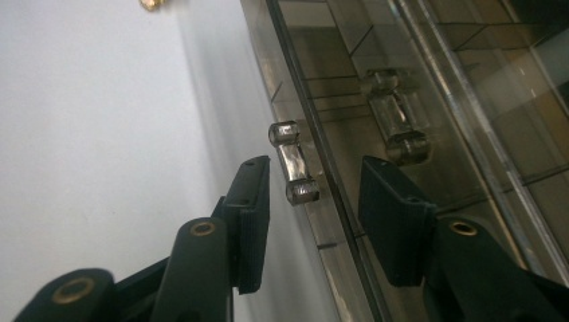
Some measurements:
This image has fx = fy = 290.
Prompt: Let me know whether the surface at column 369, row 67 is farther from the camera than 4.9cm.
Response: Yes.

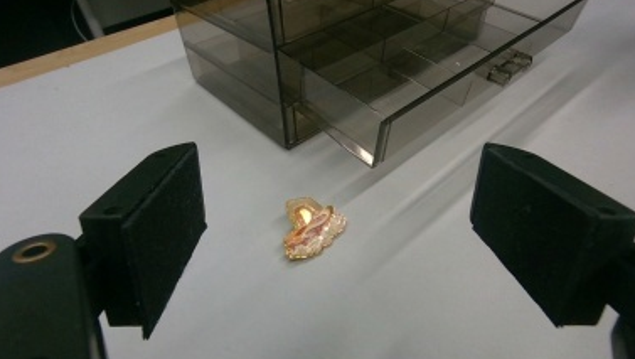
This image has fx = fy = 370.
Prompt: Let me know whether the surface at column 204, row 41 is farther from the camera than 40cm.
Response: No.

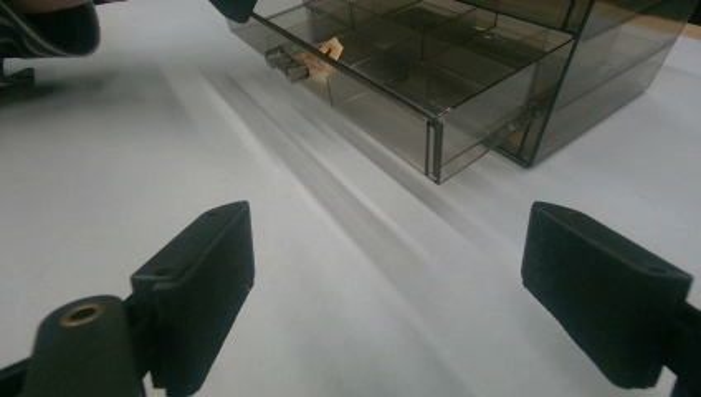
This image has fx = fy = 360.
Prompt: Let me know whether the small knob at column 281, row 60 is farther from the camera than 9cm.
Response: Yes.

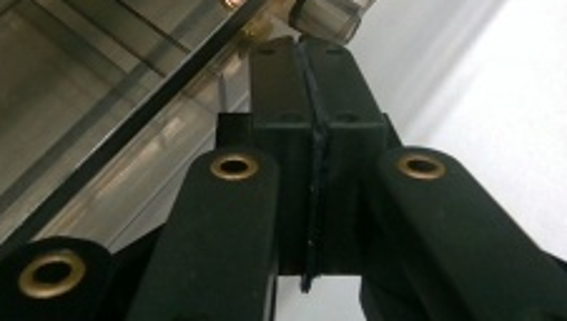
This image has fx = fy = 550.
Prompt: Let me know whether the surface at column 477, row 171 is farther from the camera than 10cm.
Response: Yes.

